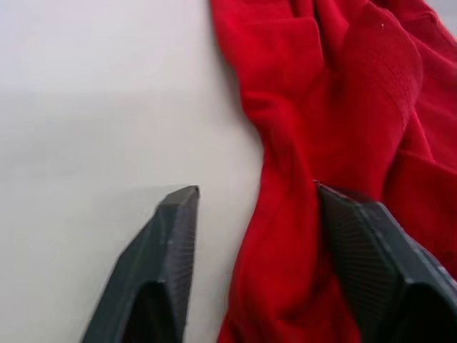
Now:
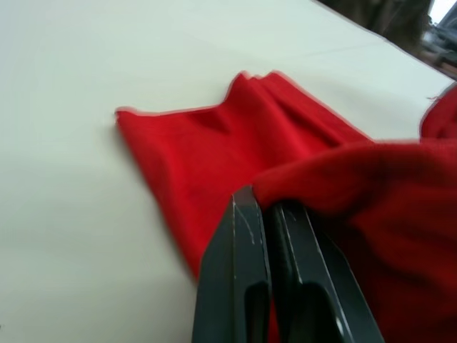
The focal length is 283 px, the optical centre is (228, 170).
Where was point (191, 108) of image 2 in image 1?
out of view
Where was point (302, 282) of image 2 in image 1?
on the gripper
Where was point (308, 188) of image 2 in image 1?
moved
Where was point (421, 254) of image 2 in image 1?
on the gripper
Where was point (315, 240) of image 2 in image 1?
on the gripper
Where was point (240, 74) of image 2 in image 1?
out of view
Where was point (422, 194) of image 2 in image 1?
on the gripper
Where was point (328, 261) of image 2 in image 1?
on the gripper
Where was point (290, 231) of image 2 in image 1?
on the gripper
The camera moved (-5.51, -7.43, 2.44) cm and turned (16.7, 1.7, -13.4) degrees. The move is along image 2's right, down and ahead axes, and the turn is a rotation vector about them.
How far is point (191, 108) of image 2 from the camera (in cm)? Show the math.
In image 1: out of view, so can't triangulate
Estimated depth ≈ 18.5 cm
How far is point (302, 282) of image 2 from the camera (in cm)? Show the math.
In image 1: it moves with the camera, so can't triangulate
Estimated depth ≈ 5.7 cm
